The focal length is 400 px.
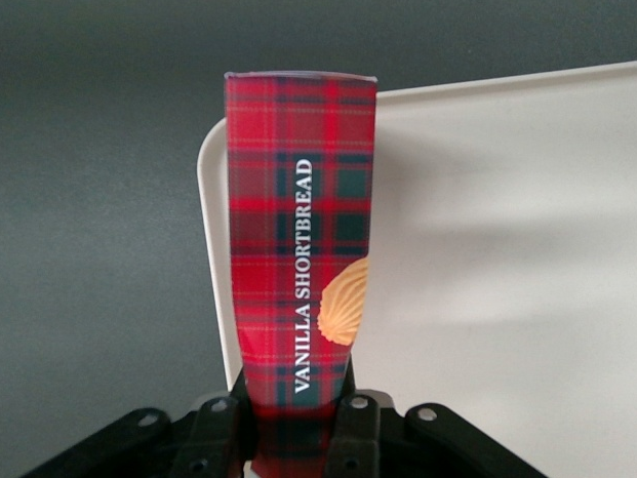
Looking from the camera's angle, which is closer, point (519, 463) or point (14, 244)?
point (519, 463)

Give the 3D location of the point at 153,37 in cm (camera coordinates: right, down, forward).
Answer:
(-9.7, -11.9, 23.5)

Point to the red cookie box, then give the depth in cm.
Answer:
(299, 256), 11.7 cm

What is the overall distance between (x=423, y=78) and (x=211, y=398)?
0.665ft

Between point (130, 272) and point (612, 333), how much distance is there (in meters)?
0.297

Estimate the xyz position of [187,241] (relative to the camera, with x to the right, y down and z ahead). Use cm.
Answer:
(-8.0, 0.2, 24.4)

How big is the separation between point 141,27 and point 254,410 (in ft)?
0.741

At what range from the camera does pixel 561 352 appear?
0.783 feet

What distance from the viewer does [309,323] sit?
0.121 m

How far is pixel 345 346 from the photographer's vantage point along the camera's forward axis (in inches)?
4.81

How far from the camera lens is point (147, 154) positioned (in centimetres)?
24.1

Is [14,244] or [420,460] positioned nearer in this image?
[420,460]

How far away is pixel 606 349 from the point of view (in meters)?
0.237

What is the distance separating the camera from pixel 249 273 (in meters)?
0.118

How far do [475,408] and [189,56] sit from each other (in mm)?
275

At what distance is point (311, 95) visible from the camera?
0.342 ft

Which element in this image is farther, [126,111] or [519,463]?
[126,111]

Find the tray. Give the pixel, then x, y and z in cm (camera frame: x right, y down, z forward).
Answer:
(508, 256), at (11.4, 1.1, 23.6)

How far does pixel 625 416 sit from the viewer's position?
240mm
